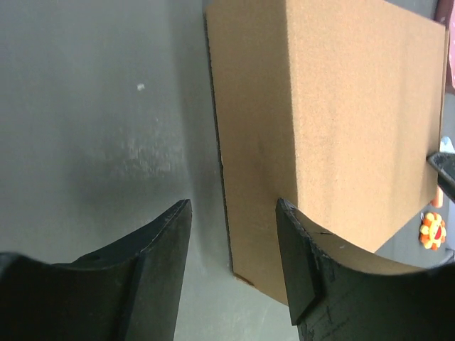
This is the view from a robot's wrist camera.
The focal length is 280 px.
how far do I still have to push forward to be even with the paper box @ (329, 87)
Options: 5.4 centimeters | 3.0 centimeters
5.4 centimeters
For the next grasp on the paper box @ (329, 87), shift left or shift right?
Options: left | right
right
